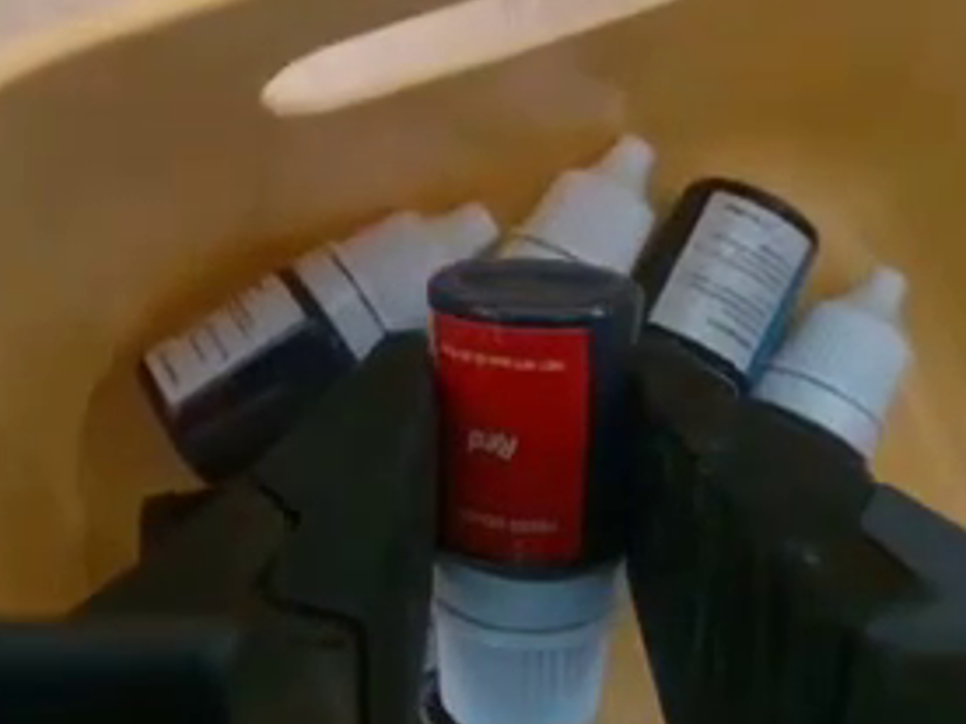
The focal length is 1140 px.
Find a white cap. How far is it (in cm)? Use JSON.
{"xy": [831, 379], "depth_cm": 14.5}
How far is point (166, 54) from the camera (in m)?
0.090
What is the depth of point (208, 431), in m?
0.136
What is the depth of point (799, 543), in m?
0.067
